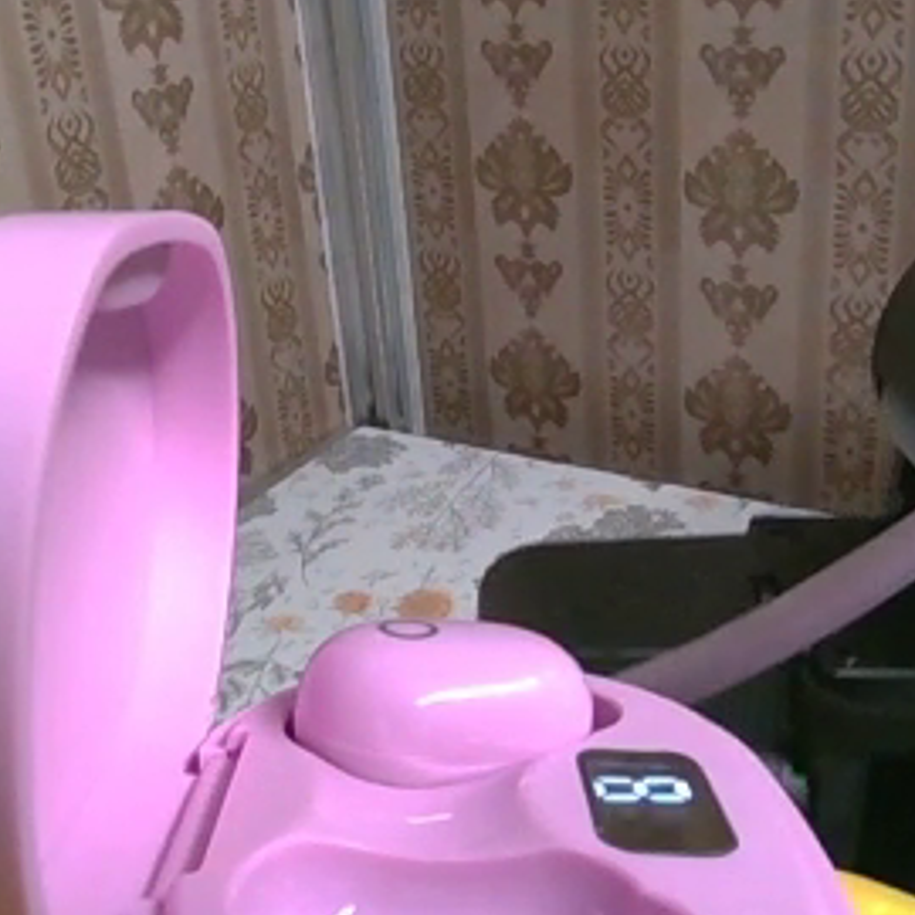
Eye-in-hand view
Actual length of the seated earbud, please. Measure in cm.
About 2.0cm.
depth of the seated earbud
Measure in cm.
Roughly 8.7cm.
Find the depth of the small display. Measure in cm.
The camera is 8.1cm from the small display.
